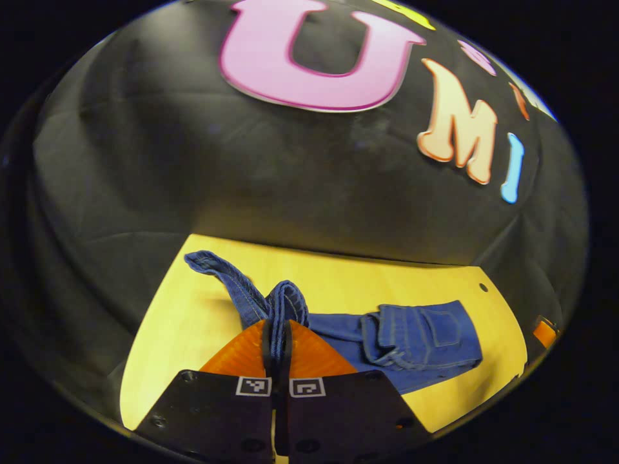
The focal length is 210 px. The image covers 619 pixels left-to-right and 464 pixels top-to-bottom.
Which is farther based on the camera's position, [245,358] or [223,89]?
[223,89]

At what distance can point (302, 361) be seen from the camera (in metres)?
0.08

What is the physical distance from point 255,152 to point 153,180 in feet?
0.63

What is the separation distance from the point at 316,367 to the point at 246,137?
1.065 ft

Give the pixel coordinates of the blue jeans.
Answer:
(417, 341)

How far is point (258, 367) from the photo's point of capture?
72 mm

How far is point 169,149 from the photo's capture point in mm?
251

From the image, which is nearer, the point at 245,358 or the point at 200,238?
the point at 245,358

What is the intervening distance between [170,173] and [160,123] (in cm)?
10.4

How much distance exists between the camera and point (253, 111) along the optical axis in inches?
9.80

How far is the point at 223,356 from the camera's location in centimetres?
7.6

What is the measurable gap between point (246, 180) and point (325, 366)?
0.32 m

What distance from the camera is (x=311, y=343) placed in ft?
0.32

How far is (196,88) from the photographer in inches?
7.75

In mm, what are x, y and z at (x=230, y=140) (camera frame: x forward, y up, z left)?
(273, 162, 117)

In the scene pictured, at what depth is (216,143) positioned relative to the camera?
270mm

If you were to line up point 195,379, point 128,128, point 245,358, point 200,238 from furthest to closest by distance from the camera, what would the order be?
1. point 200,238
2. point 128,128
3. point 245,358
4. point 195,379

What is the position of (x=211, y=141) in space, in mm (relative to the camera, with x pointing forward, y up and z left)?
(266, 162, 147)
